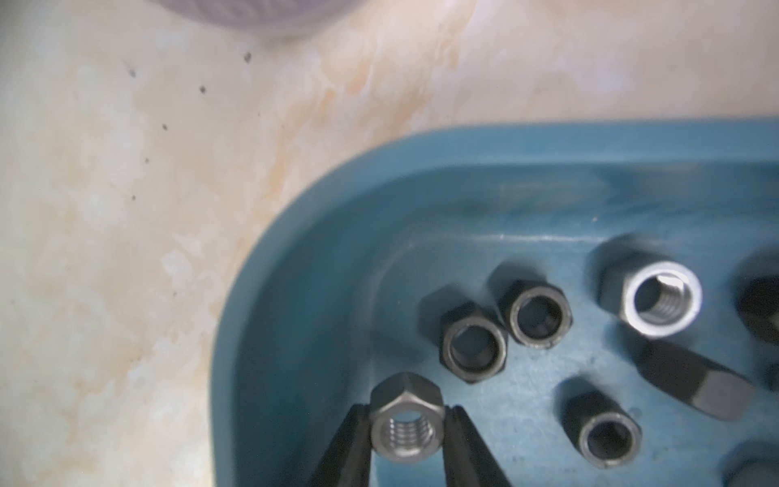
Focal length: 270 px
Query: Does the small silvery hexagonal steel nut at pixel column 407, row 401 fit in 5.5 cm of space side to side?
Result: yes
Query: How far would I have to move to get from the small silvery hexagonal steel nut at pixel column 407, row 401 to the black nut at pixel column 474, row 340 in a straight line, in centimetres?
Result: 3
